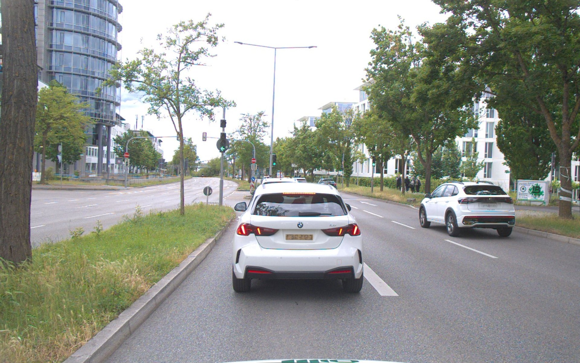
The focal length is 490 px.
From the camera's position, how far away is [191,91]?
47.9ft

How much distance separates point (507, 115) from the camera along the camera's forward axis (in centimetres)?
3198

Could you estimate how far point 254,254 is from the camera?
20.1 ft

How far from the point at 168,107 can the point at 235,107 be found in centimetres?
212

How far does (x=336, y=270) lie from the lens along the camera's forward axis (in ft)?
19.9

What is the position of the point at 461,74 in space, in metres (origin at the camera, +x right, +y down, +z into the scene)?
(6.86, -4.06, 20.08)

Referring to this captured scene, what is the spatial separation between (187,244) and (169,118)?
679 centimetres

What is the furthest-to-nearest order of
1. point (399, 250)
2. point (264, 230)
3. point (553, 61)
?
point (553, 61) → point (399, 250) → point (264, 230)

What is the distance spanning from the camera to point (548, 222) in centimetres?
1525

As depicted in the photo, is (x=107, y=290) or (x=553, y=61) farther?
(x=553, y=61)

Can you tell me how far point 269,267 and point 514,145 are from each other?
31720 millimetres

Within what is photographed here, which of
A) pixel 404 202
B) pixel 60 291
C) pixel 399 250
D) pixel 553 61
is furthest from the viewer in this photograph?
pixel 404 202

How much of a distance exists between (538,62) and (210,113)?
11.0 m

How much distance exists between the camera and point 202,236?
36.0ft

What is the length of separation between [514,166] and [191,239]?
93.1ft

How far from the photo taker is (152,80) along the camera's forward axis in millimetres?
13683

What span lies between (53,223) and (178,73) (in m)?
6.30

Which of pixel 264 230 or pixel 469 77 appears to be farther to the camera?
pixel 469 77

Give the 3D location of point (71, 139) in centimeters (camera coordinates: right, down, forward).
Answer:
(-2414, -397, 5267)

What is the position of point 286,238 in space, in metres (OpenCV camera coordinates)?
(-0.10, 0.73, 6.24)

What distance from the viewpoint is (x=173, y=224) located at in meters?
13.4

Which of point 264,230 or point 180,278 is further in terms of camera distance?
point 180,278

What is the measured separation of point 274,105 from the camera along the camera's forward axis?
38.5 m
